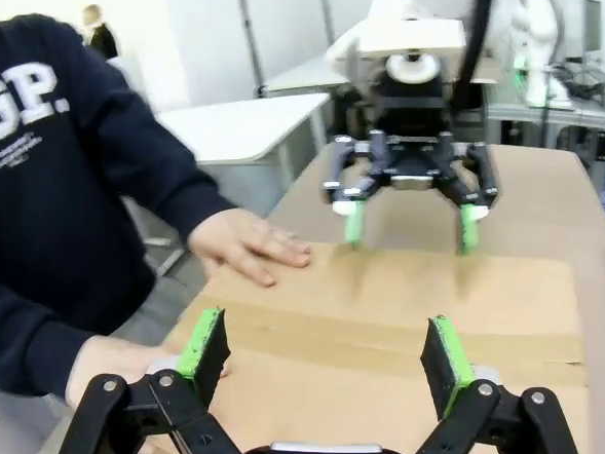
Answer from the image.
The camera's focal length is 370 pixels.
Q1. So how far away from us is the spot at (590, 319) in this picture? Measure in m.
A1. 0.339 m

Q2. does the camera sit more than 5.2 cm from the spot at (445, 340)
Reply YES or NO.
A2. YES

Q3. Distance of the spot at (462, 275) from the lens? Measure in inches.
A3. 12.3 in

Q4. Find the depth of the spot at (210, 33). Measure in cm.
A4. 173.2 cm

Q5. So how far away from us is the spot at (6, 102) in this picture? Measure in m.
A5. 0.377 m

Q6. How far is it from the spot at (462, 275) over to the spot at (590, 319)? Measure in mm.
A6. 210 mm

